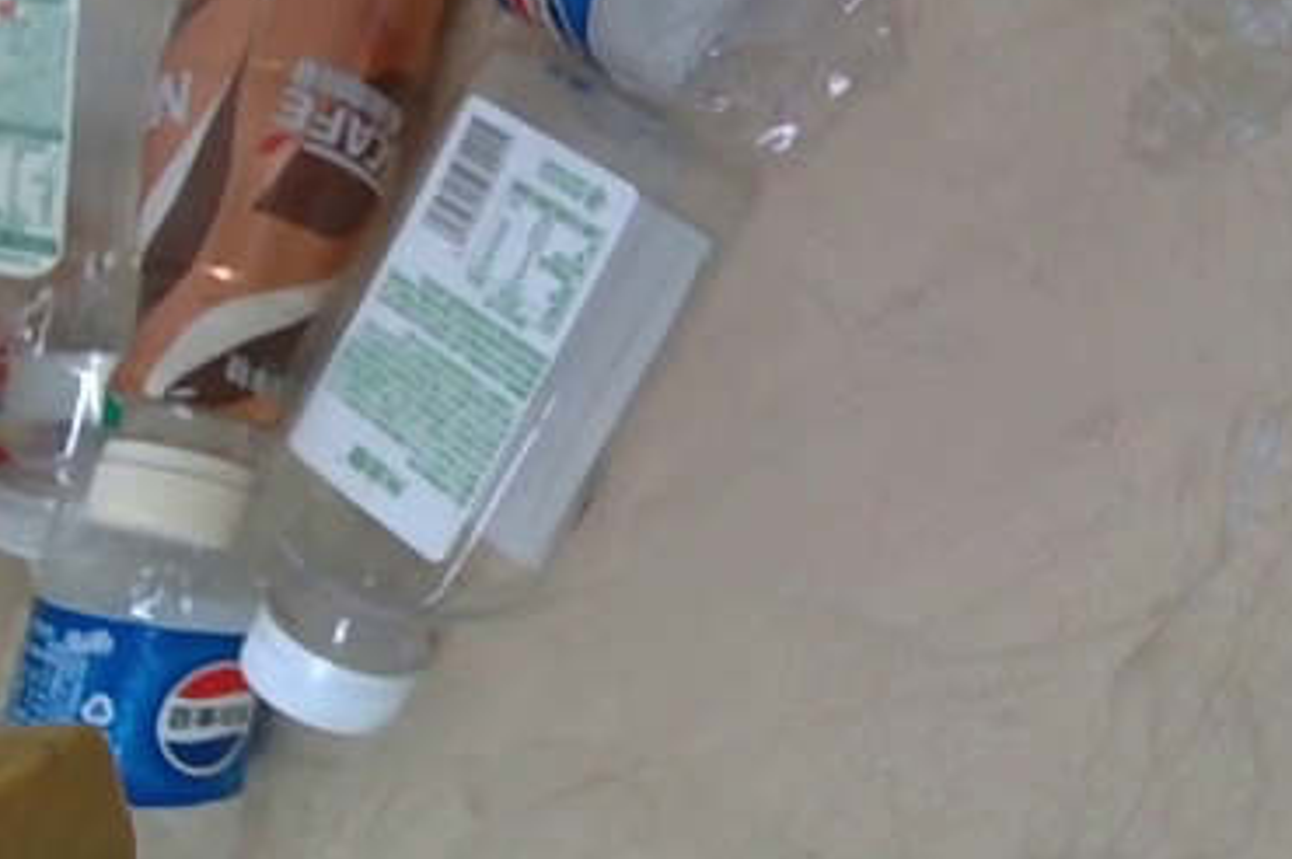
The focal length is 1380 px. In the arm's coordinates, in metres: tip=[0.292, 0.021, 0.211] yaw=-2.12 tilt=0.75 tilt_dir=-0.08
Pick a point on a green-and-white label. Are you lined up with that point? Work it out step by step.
Green-and-white label: pixel (476, 361)
Spot straight below the gripper: (1205, 641)
Offset right in the image ≈ -0.146 m
Offset up in the image ≈ 0.058 m
Image right, in the arm's axes = (cos(yaw), sin(yaw)) = (cos(-2.12), sin(-2.12)) = (-0.522, -0.853)
Image up, in the arm's axes = (-sin(yaw), cos(yaw)) = (0.853, -0.522)
Move = offset right × image right + offset up × image up = -0.146 × (-0.522, -0.853) + 0.058 × (0.853, -0.522) = (0.126, 0.094) m
Target = tip + move = (0.292, 0.021) + (0.126, 0.094) = (0.418, 0.115) m
Length of the move = √(0.126² + 0.094²) = 0.157 m
Lined up (within 0.02 m)? 0.157 ≥ 0.02, so no
